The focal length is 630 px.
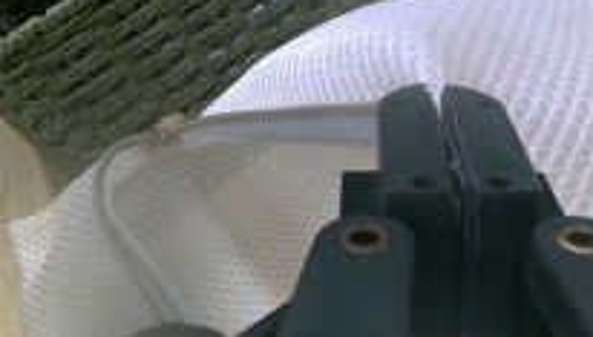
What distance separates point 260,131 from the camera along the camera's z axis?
192 mm

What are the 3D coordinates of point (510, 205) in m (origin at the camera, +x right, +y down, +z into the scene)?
(0.027, 0.005, 0.078)

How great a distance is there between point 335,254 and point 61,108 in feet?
0.791

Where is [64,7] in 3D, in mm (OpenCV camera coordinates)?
(-94, -66, 263)

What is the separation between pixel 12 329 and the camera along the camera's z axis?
33.9 cm

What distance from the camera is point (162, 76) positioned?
0.297 meters

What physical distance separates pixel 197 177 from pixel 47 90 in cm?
11.4

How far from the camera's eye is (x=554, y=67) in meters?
0.184

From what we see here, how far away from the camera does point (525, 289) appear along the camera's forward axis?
3.14 inches

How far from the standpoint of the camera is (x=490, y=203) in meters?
0.078

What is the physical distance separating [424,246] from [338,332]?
2.6 cm

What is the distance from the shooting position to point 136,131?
30.5cm

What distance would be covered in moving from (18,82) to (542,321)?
25.2 cm

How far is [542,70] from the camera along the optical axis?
184mm

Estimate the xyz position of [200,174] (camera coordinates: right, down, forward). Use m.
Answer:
(-0.029, 0.001, 0.201)

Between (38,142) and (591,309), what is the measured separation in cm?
27.1

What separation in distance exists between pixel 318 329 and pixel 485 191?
0.031 m

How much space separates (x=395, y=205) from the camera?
3.19 inches
